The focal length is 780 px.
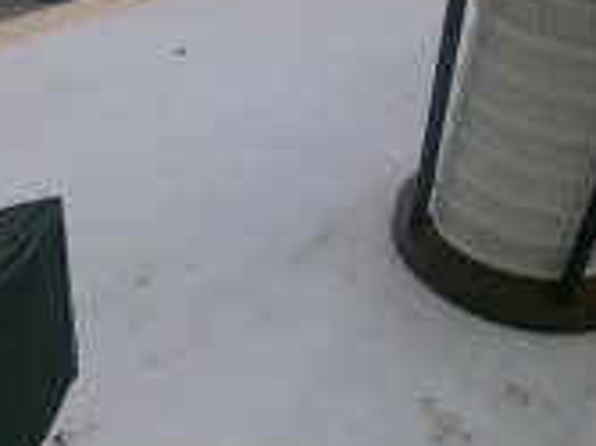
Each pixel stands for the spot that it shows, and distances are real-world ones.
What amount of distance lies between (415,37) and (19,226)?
45.2 centimetres

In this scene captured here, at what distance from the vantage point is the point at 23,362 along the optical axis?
0.275 ft

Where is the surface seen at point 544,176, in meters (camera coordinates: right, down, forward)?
(0.083, -0.016, 0.263)

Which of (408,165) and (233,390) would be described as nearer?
(233,390)

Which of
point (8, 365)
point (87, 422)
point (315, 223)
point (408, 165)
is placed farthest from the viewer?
point (408, 165)

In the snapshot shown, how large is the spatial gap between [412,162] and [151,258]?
14.2cm

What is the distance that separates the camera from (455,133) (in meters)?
0.29

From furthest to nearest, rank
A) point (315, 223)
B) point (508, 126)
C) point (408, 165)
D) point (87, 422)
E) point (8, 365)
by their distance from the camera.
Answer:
point (408, 165)
point (315, 223)
point (508, 126)
point (87, 422)
point (8, 365)

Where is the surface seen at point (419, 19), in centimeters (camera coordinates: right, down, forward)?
(8.4, -14.1, 54.2)

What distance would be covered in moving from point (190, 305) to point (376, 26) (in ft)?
1.00

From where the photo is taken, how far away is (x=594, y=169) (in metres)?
0.26

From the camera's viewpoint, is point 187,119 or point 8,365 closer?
point 8,365

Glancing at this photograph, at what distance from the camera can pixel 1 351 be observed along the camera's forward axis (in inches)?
3.10

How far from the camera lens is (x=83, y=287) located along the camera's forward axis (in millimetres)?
282

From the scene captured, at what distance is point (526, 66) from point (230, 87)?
210 millimetres

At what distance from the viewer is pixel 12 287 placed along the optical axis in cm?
8.1

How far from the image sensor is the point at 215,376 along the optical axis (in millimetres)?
253

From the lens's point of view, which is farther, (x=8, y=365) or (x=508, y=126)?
(x=508, y=126)

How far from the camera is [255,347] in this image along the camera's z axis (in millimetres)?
265

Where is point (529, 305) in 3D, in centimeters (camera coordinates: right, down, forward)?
(8.3, 3.0, 27.9)

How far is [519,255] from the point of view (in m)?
0.28

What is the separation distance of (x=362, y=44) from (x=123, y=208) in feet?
0.76

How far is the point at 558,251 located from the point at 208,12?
32.4 centimetres
